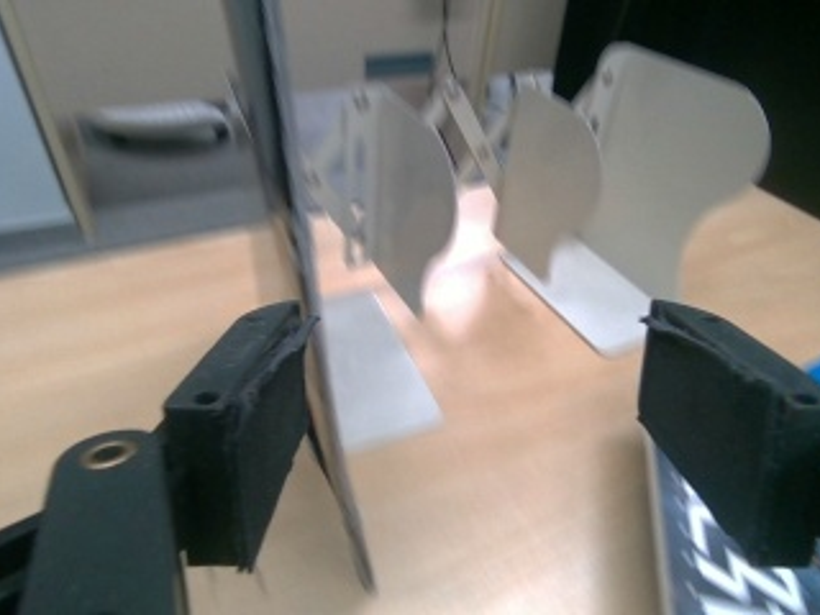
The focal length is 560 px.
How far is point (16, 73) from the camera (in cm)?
118.1
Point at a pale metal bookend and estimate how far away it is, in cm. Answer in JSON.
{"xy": [657, 144], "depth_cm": 41.5}
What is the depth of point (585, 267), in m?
0.483
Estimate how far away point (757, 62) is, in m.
1.266
